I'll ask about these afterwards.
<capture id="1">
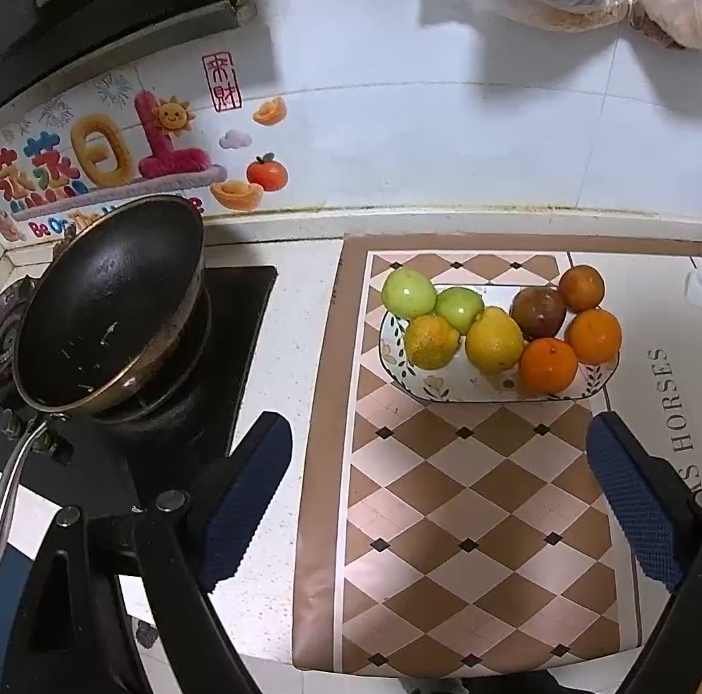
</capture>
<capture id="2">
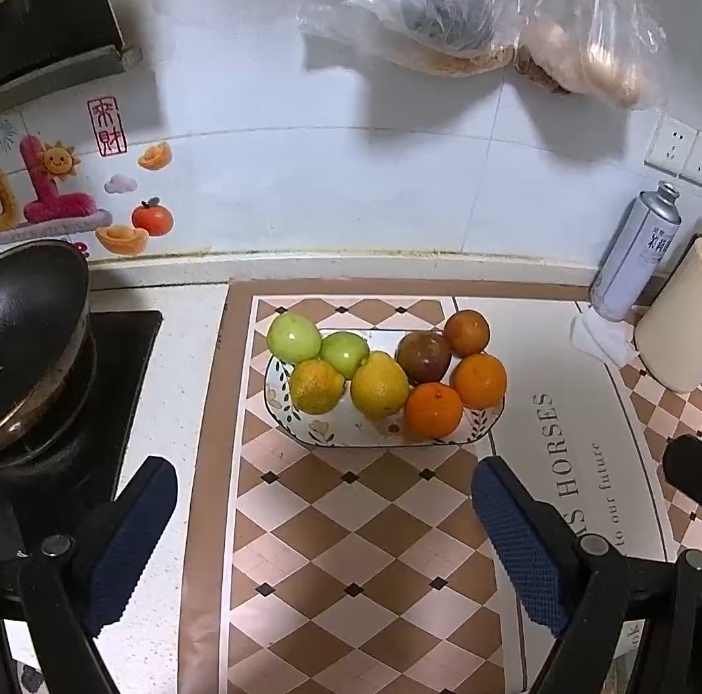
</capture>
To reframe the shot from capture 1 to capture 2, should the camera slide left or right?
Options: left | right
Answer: right
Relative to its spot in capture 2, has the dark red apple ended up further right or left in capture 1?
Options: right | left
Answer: right
